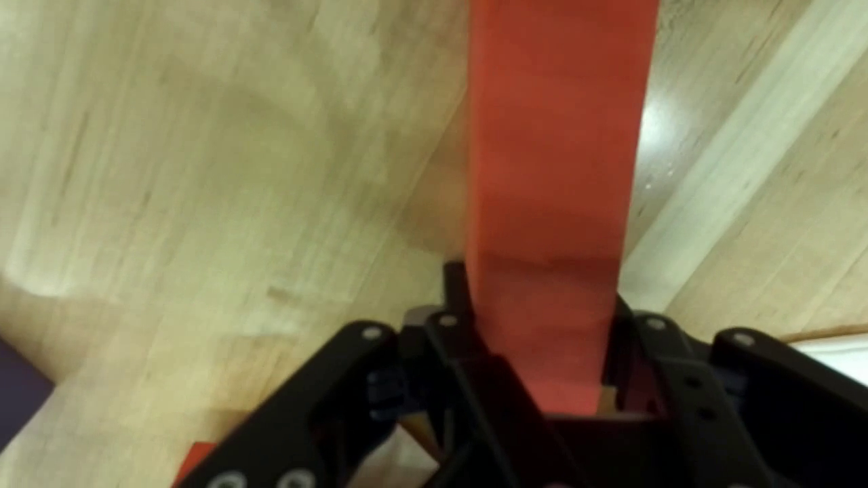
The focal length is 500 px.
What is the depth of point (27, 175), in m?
0.138
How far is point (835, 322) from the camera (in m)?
0.200
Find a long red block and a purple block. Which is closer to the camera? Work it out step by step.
Long red block: pixel (559, 49), depth ≈ 10.7 cm
Purple block: pixel (25, 387), depth ≈ 15.4 cm
Comparison: 10.7 < 15.4
Answer: long red block
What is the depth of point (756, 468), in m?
0.074
